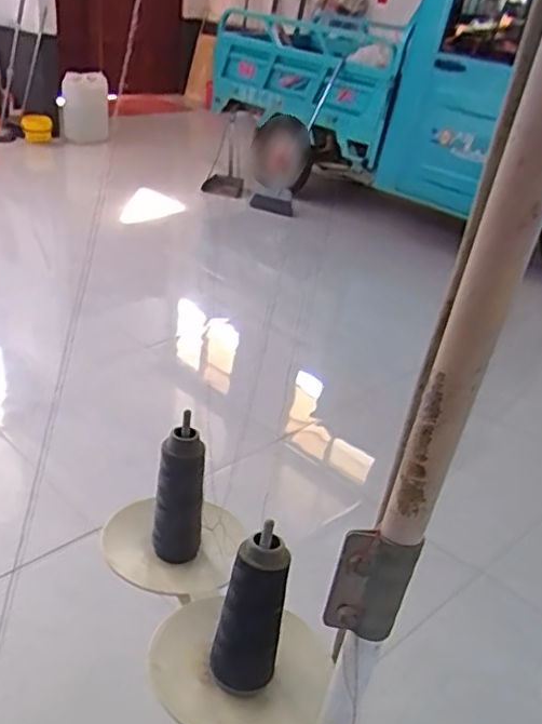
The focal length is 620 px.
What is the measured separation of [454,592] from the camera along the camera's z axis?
1784 mm

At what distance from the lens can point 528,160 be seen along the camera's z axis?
19.0cm

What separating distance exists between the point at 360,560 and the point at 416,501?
32 millimetres

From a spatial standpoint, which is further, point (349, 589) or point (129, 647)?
point (129, 647)

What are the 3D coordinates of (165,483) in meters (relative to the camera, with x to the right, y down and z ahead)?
(-0.081, 0.098, 0.462)

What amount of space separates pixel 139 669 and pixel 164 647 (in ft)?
3.771

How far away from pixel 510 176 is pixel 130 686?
1459 millimetres

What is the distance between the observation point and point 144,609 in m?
1.501

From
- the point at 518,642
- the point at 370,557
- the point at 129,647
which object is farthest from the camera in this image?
the point at 518,642

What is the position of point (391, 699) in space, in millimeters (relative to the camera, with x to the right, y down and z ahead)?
(314, 881, 1506)

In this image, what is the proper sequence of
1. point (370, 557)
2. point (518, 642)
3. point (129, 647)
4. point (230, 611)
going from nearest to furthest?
point (370, 557) → point (230, 611) → point (129, 647) → point (518, 642)

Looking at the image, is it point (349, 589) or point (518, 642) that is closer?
point (349, 589)

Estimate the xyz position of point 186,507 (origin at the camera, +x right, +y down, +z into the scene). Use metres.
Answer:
(-0.068, 0.120, 0.476)

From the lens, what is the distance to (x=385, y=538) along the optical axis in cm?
24.1

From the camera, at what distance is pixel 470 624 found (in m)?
1.636

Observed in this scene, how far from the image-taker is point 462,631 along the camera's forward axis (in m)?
1.613

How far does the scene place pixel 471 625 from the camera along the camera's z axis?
163.3 centimetres

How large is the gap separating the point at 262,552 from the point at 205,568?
0.151 metres

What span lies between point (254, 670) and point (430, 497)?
0.687 feet

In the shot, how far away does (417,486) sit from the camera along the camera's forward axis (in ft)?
0.746

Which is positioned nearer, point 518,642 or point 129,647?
point 129,647

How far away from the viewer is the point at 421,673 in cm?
152.6

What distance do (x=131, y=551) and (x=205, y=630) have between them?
0.328ft
